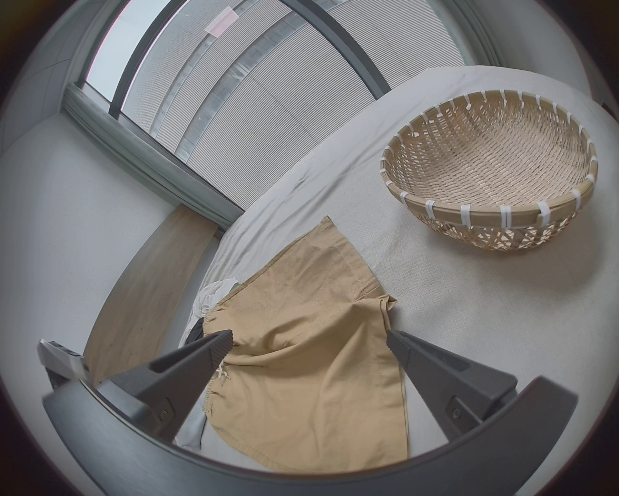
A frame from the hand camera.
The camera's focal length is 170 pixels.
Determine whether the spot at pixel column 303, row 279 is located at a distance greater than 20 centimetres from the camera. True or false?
True
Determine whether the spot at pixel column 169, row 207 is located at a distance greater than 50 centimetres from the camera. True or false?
True
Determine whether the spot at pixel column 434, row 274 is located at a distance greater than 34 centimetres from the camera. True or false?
False
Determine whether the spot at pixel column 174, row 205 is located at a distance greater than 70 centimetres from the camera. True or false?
True
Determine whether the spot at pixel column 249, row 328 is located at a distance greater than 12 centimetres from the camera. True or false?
True
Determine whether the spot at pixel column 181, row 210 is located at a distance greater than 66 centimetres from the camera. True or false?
True
